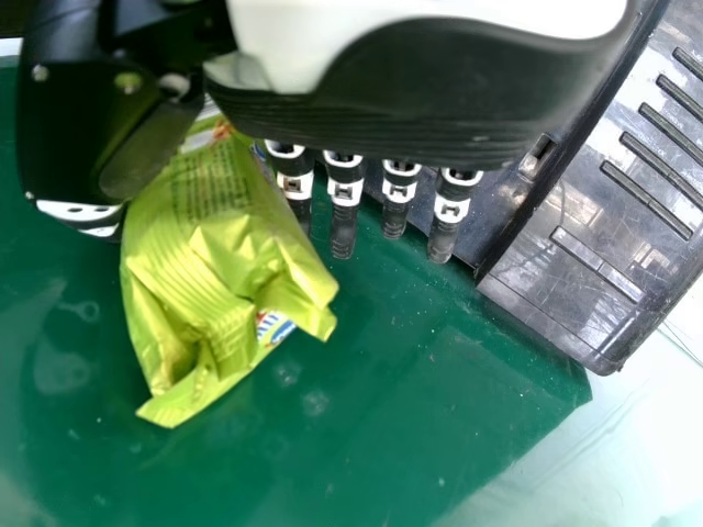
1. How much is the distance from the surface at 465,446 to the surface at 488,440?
0.013 metres
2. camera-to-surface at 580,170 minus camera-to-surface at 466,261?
-0.059 metres
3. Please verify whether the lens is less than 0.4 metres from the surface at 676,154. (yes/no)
Yes
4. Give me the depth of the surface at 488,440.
0.132 metres
